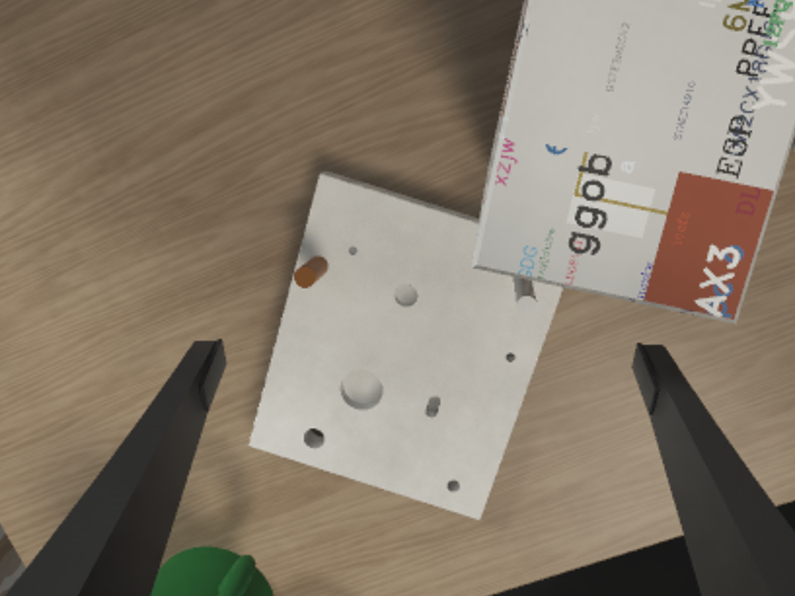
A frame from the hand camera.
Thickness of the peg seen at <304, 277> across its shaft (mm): 10mm
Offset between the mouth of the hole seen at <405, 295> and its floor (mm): 5mm
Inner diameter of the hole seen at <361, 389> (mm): 22mm
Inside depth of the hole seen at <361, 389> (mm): 7mm
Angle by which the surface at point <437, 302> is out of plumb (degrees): 90°
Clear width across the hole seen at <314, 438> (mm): 11mm
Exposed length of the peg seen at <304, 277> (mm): 25mm
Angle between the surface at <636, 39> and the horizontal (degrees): 0°
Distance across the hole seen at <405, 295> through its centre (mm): 11mm
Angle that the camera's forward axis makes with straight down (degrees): 17°
